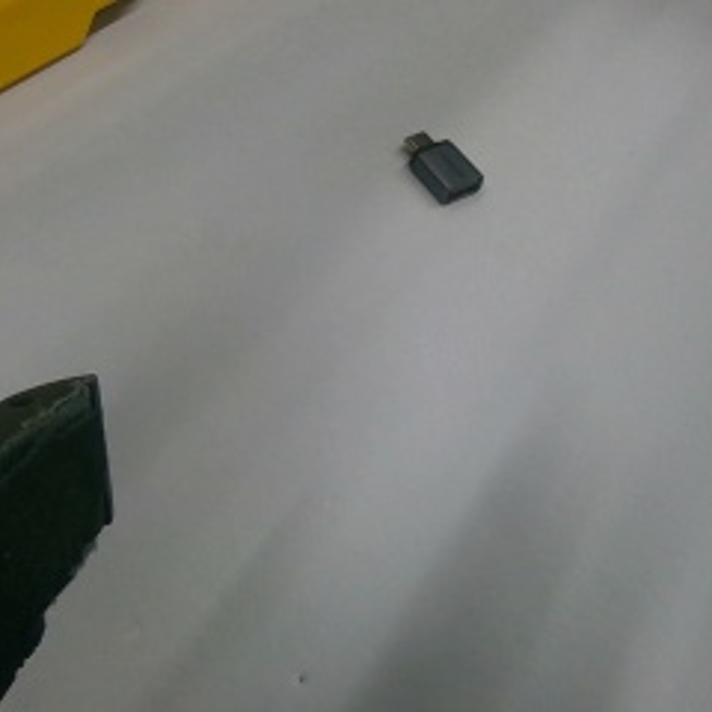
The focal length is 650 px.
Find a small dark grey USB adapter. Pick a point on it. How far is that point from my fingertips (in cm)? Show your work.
Where the fingertips would meet: at (419, 399), depth ≈ 11.4 cm
Small dark grey USB adapter: at (440, 167), depth ≈ 19.4 cm
Forward = object depth - fingertip depth = 19.4 - 11.4 = 8.0 cm
Right of the fingertips ≈ 1.3 cm
Down from the fingertips ≈ -6.4 cm
Straight-line distance = sqrt(forward^2 + right^2 + down^2) = sqrt(8.0^2 + 1.3^2 + (-6.4)^2) = 10.3 cm
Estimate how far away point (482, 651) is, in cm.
13.1
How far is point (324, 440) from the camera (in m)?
0.151
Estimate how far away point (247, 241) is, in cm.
18.0
